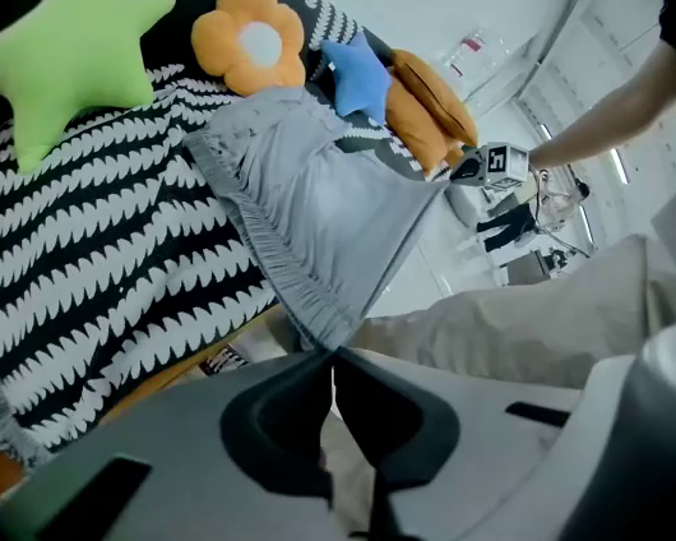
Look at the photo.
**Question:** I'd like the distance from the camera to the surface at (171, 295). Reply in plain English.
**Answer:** Close to 16.4 centimeters.

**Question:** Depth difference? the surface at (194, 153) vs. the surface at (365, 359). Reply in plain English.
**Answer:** It's 10.1 centimeters deeper.

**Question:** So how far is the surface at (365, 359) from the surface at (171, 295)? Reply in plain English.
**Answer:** That's roughly 19.9 centimeters.

